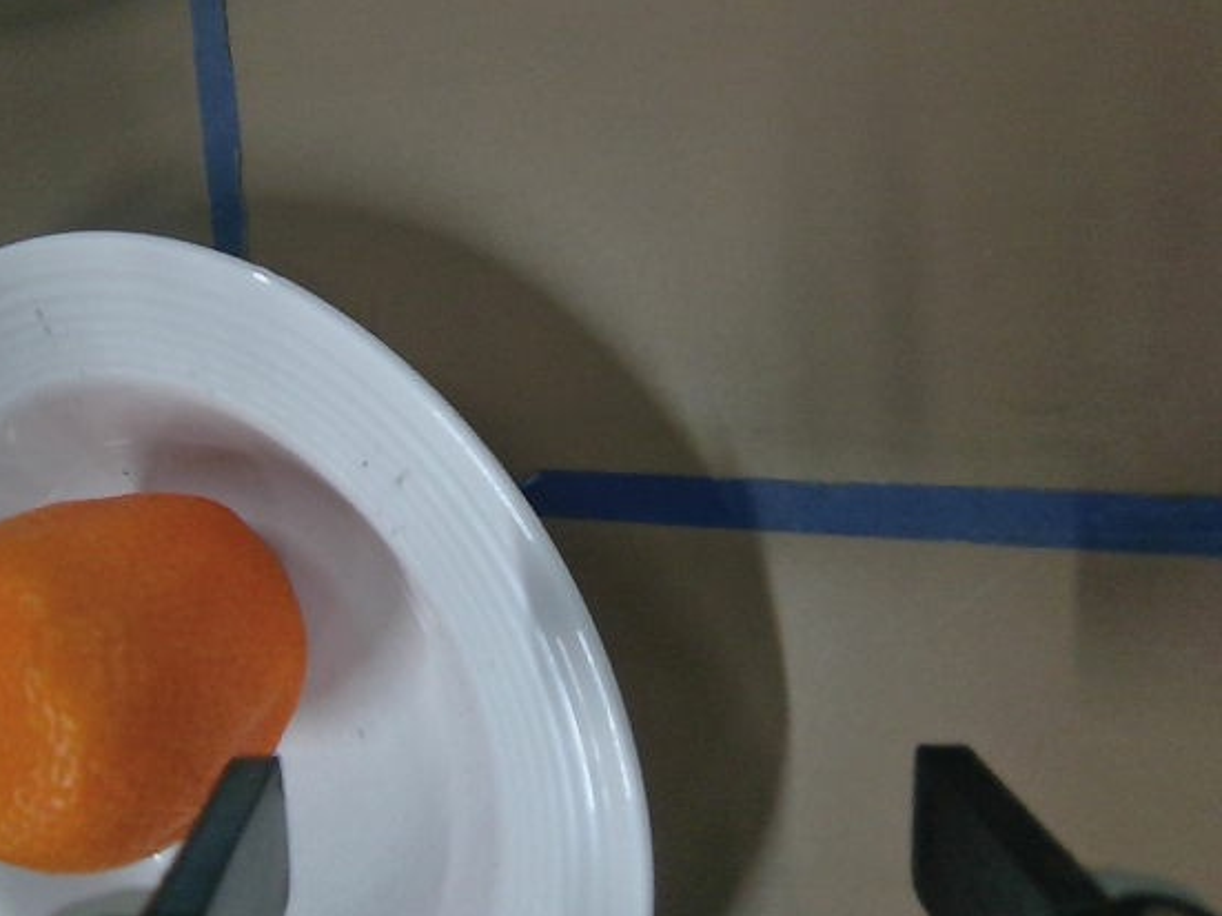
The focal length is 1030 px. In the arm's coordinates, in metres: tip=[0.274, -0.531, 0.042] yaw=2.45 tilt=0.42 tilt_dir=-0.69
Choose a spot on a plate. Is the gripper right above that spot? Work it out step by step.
Plate: at (535, 602)
Spot straight below the gripper: (619, 739)
Error right in the image ~ -0.013 m
Error up in the image ~ 0.023 m
Image right, in the arm's axes = (cos(yaw), sin(yaw)) = (cos(2.45), sin(2.45)) = (-0.770, 0.638)
Image up, in the arm's axes = (-sin(yaw), cos(yaw)) = (-0.638, -0.770)
Move = error right * image right + error up * image up = -0.013 * (-0.770, 0.638) + 0.023 * (-0.638, -0.770) = (-0.005, -0.026) m
Target = tip + move = (0.274, -0.531) + (-0.005, -0.026) = (0.269, -0.557) m
Length of the move = sqrt((-0.005)**2 + (-0.026)**2) = 0.026 m
Lined up (within 0.02 m)? 0.026 >= 0.02, so no
